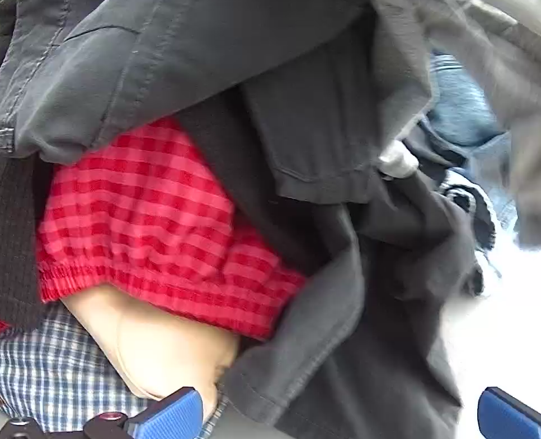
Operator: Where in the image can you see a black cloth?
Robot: (369, 389)
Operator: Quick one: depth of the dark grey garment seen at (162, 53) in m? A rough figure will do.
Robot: approx. 0.19 meters
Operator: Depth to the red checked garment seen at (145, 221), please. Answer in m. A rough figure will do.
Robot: approx. 0.26 meters
